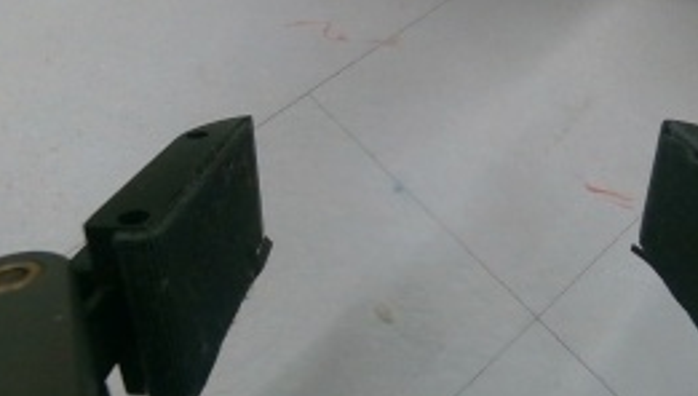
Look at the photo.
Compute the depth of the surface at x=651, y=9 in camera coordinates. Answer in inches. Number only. 7.2
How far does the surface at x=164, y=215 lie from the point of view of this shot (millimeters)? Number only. 78
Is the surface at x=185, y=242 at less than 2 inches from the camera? no
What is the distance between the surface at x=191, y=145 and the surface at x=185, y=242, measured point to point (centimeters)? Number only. 2.2
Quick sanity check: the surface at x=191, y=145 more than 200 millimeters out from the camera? no
